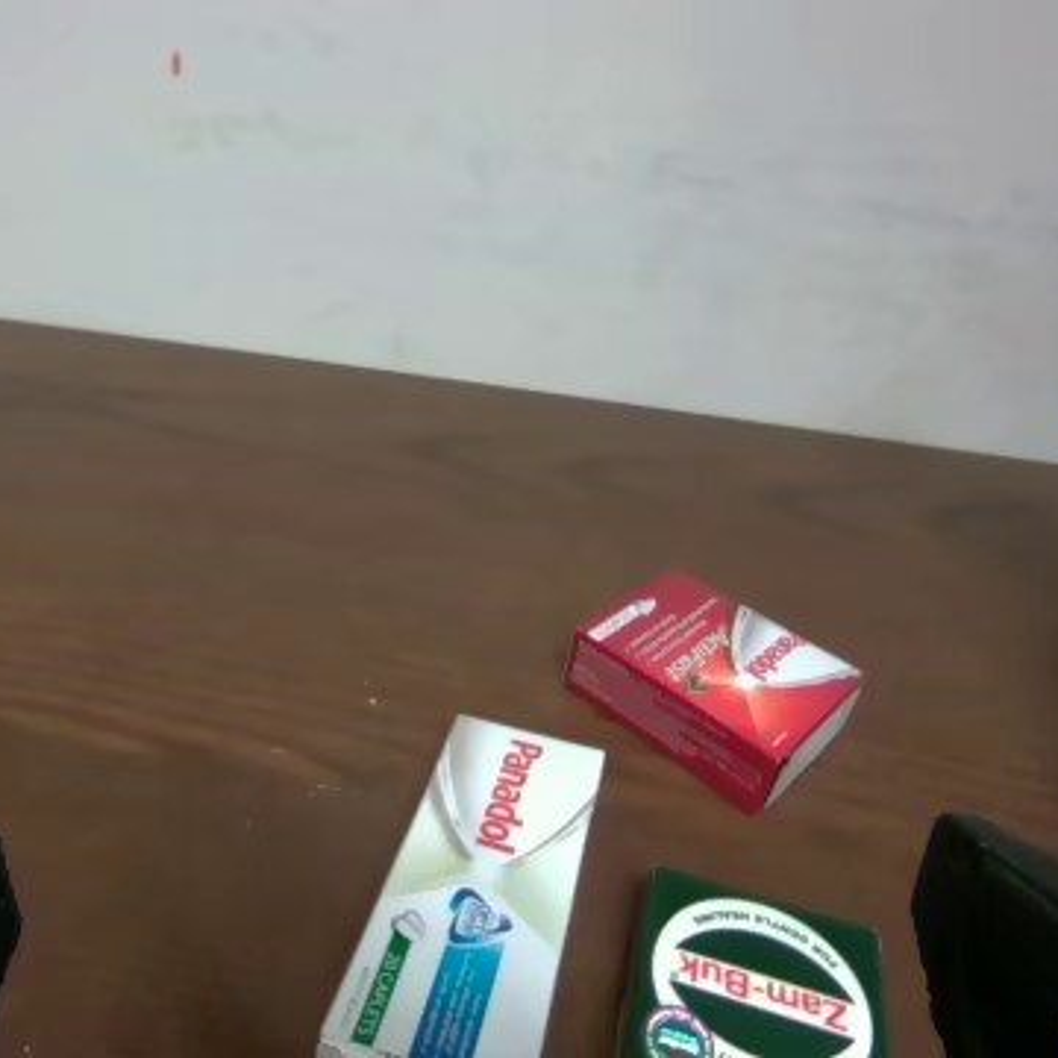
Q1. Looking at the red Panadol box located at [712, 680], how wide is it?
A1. approx. 8.8 cm

